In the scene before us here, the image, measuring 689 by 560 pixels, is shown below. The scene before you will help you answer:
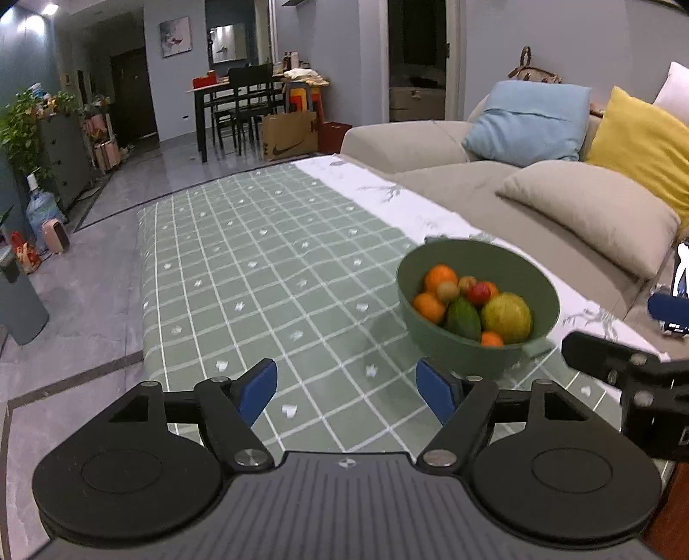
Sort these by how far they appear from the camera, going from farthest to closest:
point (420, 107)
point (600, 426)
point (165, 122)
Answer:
point (165, 122)
point (420, 107)
point (600, 426)

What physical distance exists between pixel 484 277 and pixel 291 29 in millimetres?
3773

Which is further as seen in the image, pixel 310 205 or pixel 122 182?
pixel 122 182

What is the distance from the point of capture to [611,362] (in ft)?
0.300

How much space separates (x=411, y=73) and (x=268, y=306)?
4689 millimetres

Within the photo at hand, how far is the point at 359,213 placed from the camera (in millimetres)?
664

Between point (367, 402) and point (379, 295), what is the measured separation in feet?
0.567

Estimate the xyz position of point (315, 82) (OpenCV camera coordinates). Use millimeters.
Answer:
(-269, -1785, 2385)

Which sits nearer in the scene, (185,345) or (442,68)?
(185,345)

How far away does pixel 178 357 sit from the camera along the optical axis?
1.200 ft

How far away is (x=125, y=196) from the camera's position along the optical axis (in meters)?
2.229

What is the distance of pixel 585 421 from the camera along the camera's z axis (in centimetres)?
6.1

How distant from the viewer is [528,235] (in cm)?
57.9

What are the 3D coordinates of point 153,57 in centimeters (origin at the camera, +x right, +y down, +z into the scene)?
(-274.4, -326.7, 306.4)

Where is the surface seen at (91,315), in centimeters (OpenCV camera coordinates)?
(-107.6, 11.8, 104.3)

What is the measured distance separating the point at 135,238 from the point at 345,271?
5.347 ft

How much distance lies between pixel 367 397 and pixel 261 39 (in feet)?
17.051

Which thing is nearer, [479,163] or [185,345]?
[185,345]

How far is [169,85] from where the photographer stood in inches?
134.19

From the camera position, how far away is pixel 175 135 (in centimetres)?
387.7

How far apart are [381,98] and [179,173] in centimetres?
191.3

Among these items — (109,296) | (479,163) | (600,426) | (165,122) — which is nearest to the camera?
(600,426)

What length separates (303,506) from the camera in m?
0.047
